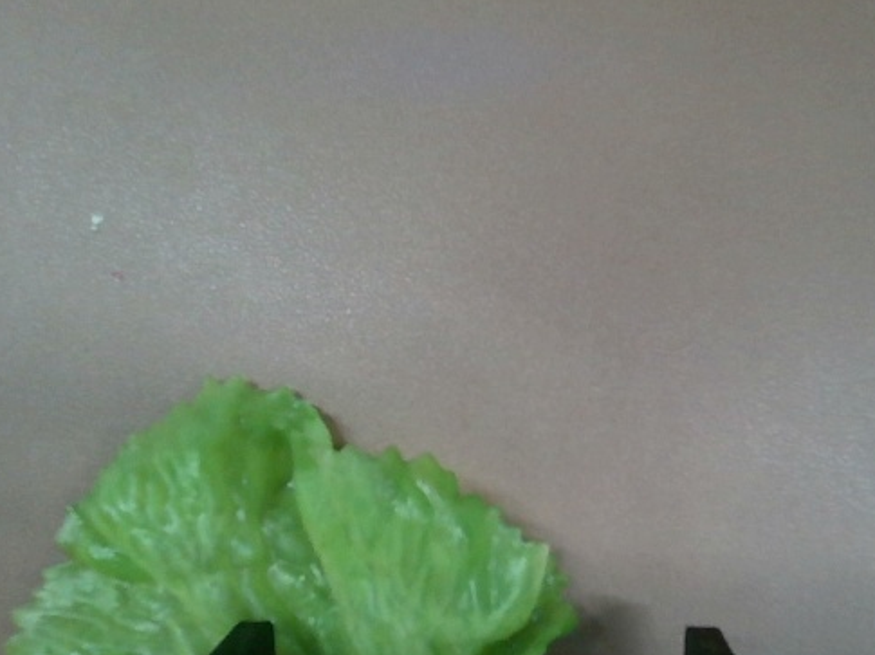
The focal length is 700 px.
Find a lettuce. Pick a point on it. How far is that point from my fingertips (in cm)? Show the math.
Where the fingertips would meet: at (485, 643), depth ≈ 16.4 cm
Lettuce: at (415, 610), depth ≈ 14.1 cm
Ahead = object depth − fingertip depth = 14.1 − 16.4 = -2.3 cm
Right of the fingertips ≈ -1.2 cm
Down from the fingertips ≈ -1.5 cm
Total distance = √(ahead² + right² + down²) = √((-2.3)² + (-1.2)² + (-1.5)²) = 3.0 cm
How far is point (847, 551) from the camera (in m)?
0.167
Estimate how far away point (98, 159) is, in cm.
16.5
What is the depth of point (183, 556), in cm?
14.3
